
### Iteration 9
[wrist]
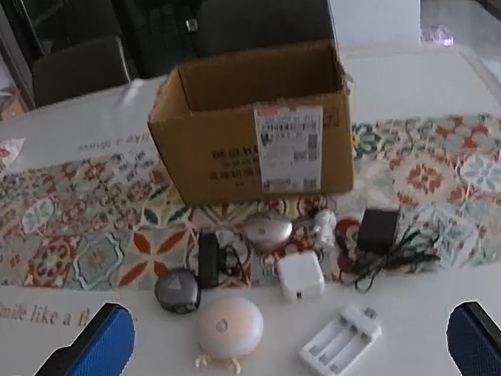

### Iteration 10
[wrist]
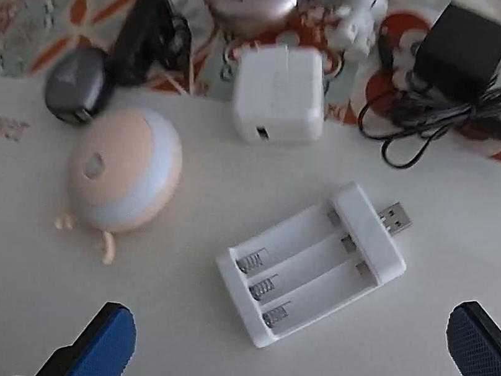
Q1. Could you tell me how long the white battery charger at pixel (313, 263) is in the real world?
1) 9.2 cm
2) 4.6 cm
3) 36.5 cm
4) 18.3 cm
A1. 1

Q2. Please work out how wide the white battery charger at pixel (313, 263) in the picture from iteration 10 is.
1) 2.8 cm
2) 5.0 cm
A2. 2

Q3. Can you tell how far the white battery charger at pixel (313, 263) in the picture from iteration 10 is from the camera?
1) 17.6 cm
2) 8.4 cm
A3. 1

